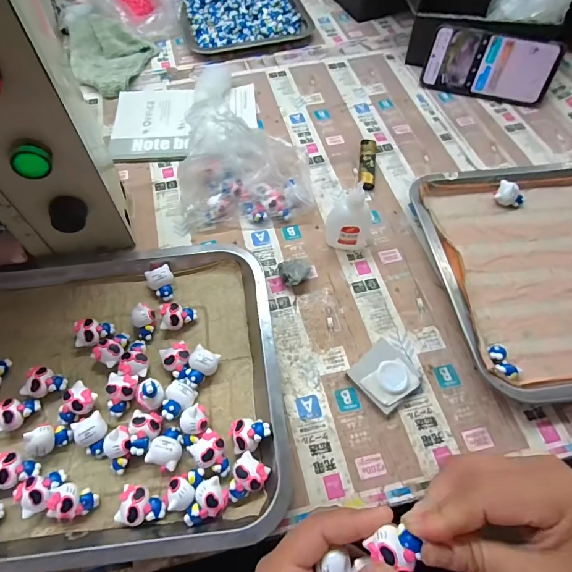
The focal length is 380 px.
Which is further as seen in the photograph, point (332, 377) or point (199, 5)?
point (199, 5)

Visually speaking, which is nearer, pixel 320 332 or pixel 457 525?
pixel 457 525

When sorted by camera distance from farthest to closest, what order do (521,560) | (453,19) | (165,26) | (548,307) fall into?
(165,26) → (453,19) → (548,307) → (521,560)

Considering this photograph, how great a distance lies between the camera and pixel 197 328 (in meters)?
0.366

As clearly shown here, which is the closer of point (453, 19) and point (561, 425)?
point (561, 425)

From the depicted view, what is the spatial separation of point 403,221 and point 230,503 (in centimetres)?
33.8

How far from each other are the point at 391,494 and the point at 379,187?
0.330 metres

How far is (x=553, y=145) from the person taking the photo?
1.696ft

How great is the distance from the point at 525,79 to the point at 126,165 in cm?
54.6

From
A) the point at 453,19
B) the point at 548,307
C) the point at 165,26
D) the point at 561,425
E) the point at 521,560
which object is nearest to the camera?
the point at 521,560

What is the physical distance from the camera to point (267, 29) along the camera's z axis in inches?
23.18

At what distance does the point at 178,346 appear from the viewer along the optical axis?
339 millimetres

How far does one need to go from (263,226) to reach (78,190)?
196 millimetres

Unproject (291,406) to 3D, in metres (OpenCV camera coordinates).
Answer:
(0.003, 0.106, 0.339)

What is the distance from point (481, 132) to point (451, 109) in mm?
53

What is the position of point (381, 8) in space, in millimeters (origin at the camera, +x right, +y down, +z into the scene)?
(157, -469, 639)

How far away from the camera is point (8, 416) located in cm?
30.1

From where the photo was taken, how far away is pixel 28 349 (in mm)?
350

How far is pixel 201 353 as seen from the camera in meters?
0.332

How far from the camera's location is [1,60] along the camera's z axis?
222 millimetres

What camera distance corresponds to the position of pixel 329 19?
25.39 inches

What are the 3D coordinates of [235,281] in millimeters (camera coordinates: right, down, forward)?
(-56, -5, 389)

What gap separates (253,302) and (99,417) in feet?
0.549
